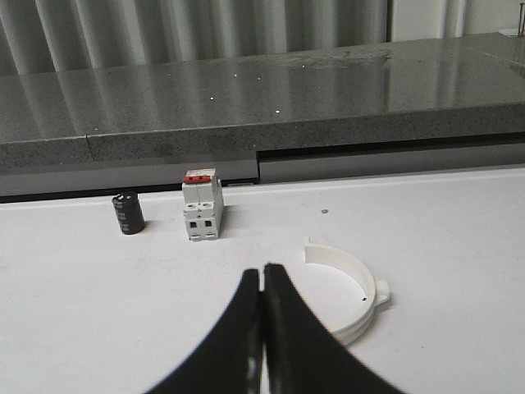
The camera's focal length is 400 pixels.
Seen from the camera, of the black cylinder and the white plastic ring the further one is the black cylinder.
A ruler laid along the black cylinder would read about fifty-one millimetres.
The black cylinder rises forty-seven millimetres from the table.
